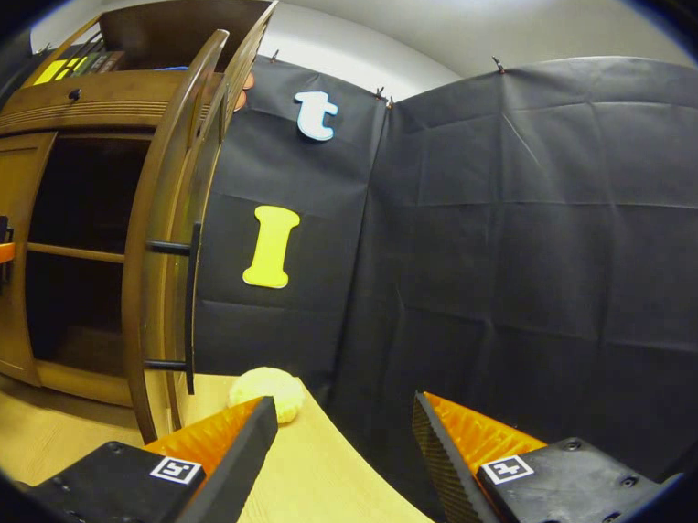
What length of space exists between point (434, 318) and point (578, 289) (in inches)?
17.91

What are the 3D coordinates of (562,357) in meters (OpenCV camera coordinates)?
(0.525, 0.261, 0.543)

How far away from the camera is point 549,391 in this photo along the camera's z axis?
540mm

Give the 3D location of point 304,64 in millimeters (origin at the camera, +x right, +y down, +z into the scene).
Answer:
(-210, -1084, 1104)

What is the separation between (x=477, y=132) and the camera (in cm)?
83.6

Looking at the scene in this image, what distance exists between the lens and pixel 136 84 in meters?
0.319

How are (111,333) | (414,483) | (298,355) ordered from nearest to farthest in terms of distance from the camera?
(111,333) → (414,483) → (298,355)

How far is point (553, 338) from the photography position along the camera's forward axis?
574mm

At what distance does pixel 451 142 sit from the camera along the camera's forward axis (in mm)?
924

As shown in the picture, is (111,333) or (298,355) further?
(298,355)

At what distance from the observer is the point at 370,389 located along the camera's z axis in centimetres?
104.9

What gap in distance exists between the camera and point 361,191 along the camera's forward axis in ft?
3.990

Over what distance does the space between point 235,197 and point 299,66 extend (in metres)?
0.789

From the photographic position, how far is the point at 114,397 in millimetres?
358

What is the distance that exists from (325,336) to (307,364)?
0.160 metres

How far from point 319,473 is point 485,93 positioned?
51.67 inches

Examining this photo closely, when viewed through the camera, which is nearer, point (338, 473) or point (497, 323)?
point (338, 473)
